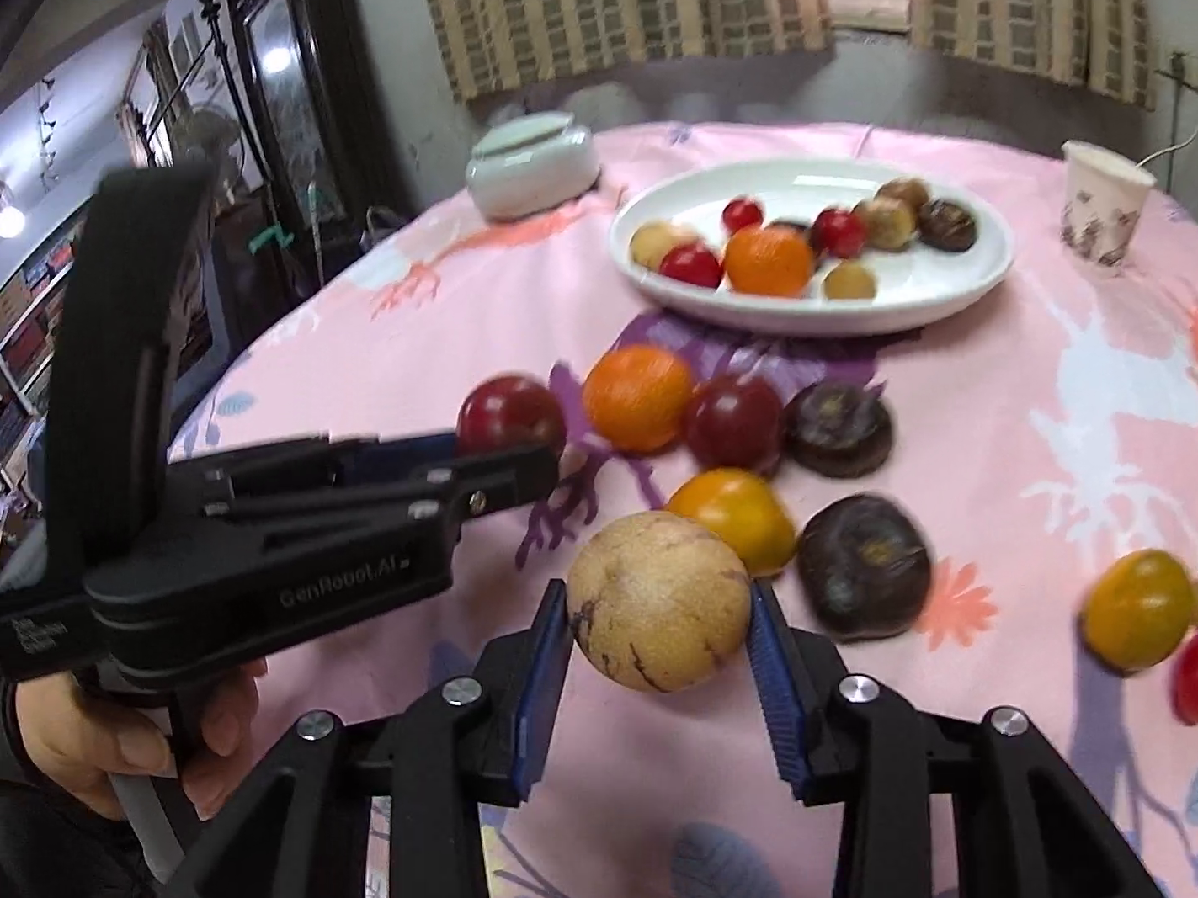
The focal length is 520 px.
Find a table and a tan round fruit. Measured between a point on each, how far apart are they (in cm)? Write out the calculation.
Table: pixel (1049, 451), depth ~ 17.4 cm
Tan round fruit: pixel (659, 600), depth ~ 10.6 cm
Offset across the image ~ 16.7 cm
Depth offset = 17.4 - 10.6 = 6.8 cm
Straight-line distance = sqrt(offset across the image**2 + depth offset**2) = sqrt(16.7**2 + 6.8**2) = 18.0 cm
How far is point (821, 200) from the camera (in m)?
0.348
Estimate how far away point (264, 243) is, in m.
1.274
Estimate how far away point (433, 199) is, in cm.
138.3
